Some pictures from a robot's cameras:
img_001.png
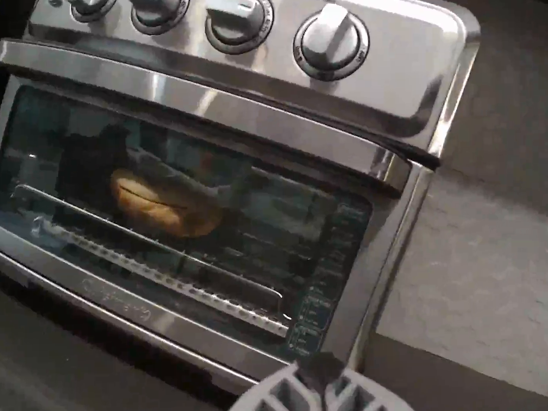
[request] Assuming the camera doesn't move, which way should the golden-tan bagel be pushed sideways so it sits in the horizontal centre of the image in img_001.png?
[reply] Right.
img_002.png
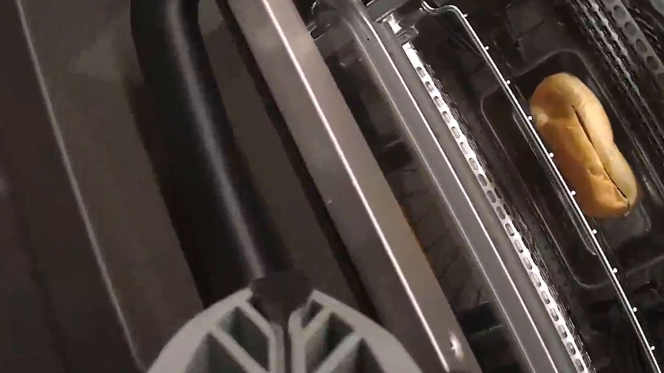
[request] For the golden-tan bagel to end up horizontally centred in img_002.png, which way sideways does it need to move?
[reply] Left.
